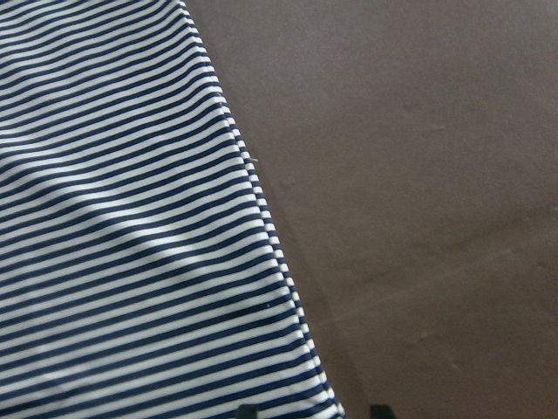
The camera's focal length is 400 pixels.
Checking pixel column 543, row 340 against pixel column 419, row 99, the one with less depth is pixel column 543, row 340.
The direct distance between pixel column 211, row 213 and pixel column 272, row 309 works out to 5.1cm.
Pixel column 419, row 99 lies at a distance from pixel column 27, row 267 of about 20.1cm.
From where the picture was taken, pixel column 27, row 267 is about 19.0cm away.
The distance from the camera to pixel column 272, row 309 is 16.9cm.
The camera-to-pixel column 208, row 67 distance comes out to 20.2cm.
